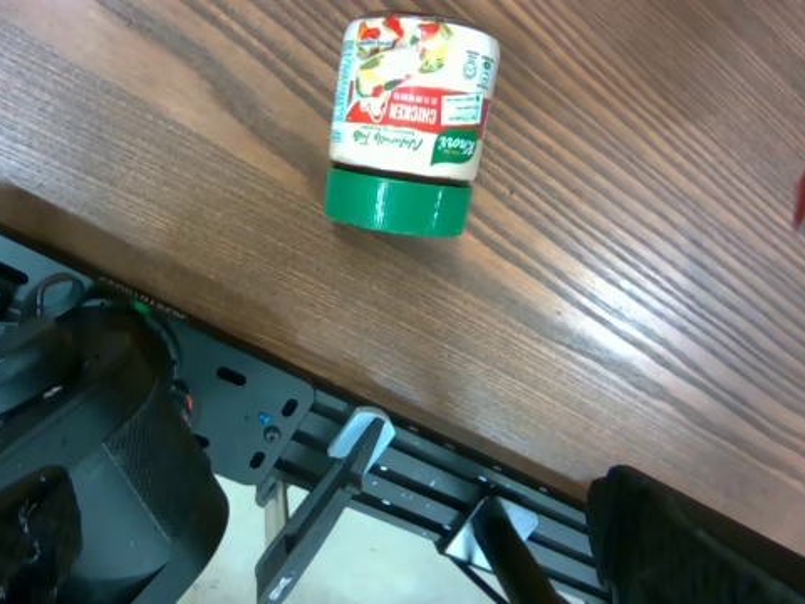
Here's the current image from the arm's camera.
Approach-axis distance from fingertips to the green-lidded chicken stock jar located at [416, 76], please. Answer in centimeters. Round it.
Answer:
roughly 15 cm
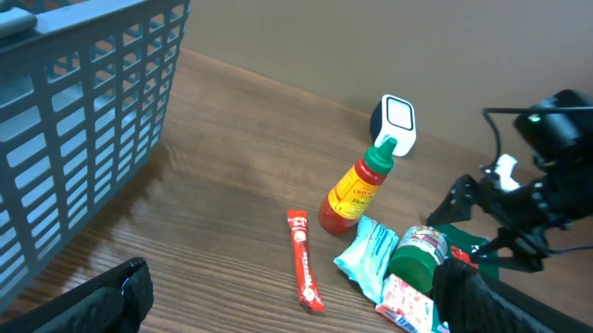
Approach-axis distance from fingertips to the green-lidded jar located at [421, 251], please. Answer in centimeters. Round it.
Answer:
roughly 27 cm
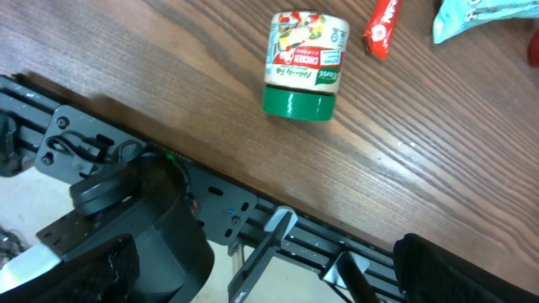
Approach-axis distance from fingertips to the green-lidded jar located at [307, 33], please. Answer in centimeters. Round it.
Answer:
roughly 16 cm
